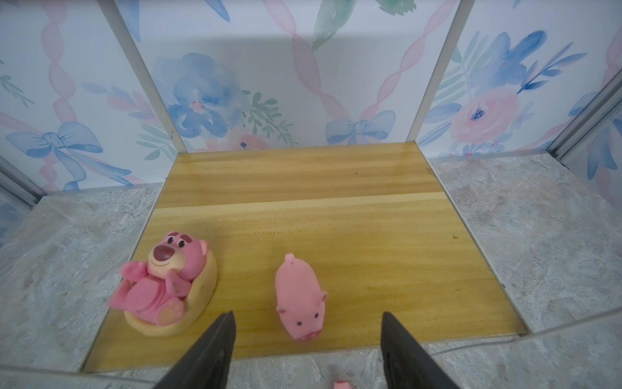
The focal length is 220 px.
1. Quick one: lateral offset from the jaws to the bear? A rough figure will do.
Left by 9 centimetres.
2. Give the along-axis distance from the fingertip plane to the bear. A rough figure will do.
4 centimetres.
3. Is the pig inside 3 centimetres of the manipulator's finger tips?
No.
